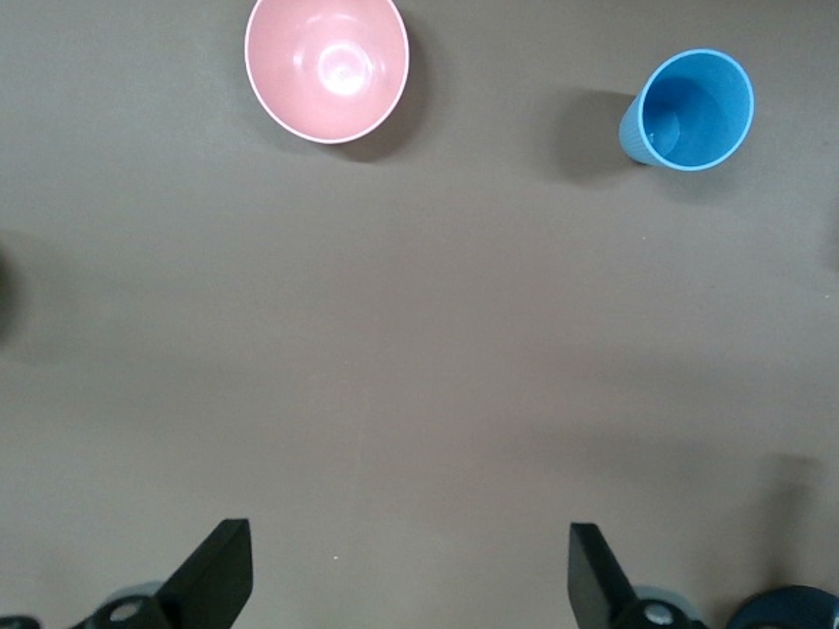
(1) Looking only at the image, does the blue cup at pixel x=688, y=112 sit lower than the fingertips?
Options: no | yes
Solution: no
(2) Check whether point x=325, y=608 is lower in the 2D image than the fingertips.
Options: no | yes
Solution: yes
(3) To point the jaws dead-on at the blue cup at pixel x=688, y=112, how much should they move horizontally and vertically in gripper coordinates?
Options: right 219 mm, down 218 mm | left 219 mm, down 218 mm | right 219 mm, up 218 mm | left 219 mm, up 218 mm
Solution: right 219 mm, up 218 mm
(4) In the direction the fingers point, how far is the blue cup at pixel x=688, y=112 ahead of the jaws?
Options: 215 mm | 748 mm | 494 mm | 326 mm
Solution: 326 mm
